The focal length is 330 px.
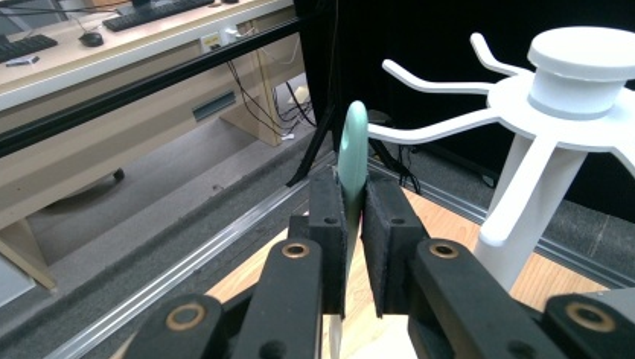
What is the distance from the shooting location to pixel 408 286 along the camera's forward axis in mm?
78

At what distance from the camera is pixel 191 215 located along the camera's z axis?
4.912 feet

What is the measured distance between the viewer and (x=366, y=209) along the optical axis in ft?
0.32

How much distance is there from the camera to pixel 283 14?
1487 mm

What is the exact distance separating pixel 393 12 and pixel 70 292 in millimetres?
1651

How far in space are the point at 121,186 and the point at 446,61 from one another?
1.65 m

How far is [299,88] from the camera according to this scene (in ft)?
7.35

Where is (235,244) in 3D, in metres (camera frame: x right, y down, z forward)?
(-0.341, 0.269, 1.367)

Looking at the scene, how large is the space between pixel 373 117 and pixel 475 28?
77.1 cm

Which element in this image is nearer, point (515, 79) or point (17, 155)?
point (515, 79)

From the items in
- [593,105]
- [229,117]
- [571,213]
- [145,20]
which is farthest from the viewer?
[229,117]

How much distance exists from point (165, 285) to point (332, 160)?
966 mm

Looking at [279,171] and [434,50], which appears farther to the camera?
[279,171]

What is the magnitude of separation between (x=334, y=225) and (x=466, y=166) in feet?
5.13

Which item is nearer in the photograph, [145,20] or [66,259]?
[145,20]

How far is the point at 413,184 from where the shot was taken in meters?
1.52

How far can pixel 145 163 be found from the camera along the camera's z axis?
1832mm

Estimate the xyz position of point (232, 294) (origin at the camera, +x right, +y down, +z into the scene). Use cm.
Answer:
(-13.8, 18.6, 53.2)

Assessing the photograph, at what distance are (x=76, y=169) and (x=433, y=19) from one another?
1403 millimetres

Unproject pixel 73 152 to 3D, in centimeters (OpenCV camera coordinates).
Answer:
(-86.0, -9.4, 114.9)

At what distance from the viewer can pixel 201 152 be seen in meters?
1.86

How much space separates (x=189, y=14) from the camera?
1.30 metres

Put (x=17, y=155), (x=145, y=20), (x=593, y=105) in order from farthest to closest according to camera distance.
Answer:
1. (x=145, y=20)
2. (x=17, y=155)
3. (x=593, y=105)
